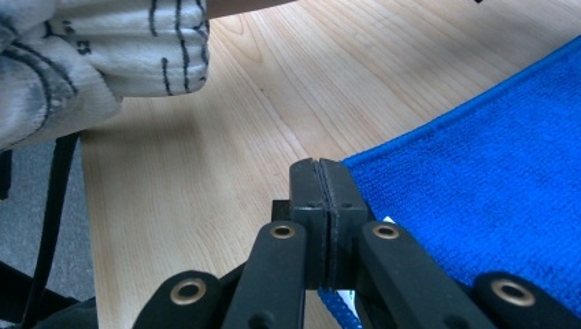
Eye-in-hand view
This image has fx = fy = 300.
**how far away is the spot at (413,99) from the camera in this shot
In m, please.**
Depth: 0.176 m.

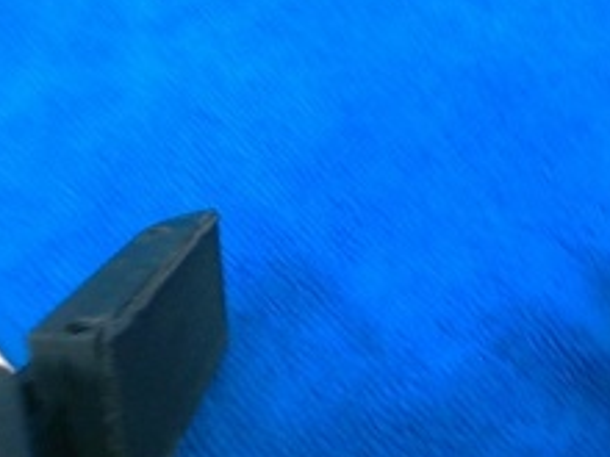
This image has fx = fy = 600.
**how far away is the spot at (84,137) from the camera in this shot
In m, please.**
Depth: 0.147 m.

